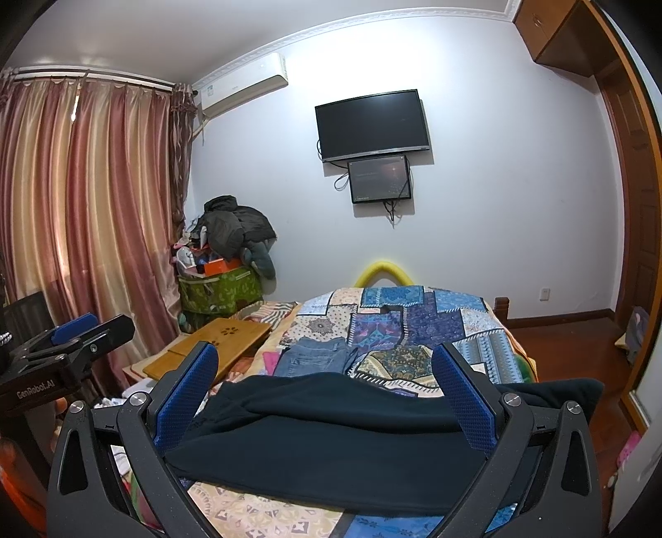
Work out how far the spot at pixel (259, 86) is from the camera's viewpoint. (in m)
1.6
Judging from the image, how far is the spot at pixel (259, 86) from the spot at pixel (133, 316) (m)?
2.0
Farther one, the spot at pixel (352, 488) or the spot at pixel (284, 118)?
spot at pixel (284, 118)
